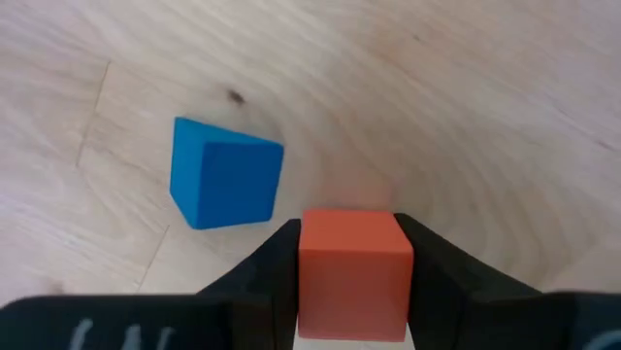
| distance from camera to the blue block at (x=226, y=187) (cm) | 9.3 |
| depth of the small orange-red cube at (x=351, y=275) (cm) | 7.8 |
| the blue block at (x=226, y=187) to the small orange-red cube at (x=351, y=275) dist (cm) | 4.4 |
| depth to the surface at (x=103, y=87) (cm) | 10.4 |
